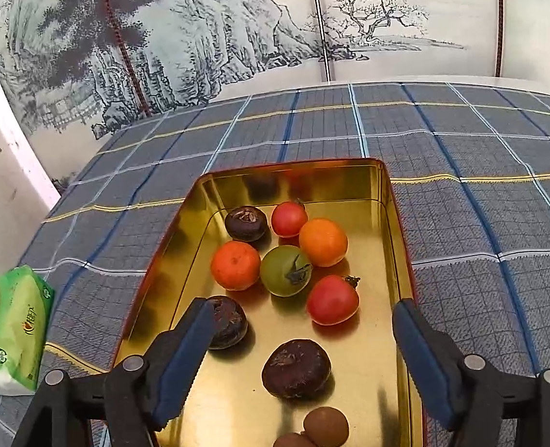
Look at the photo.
Prompt: Say the depth of the point at (187, 126). (in cm) Answer in JSON.
Response: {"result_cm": 53.8}

Prompt: Give a pixel on the gold metal tray, and its distance along the optical axis in cm. Answer in JSON.
Response: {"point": [382, 437], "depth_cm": 13.2}

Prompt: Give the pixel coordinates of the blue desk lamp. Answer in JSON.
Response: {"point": null}

Prompt: From where the camera is, is the point at (221, 440) the more distant one compared to the point at (109, 35)? Answer in JSON.
Response: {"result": false}

Prompt: Tell me the distance between the camera and the green tomato. (in cm) Answer in JSON.
Response: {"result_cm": 20.2}

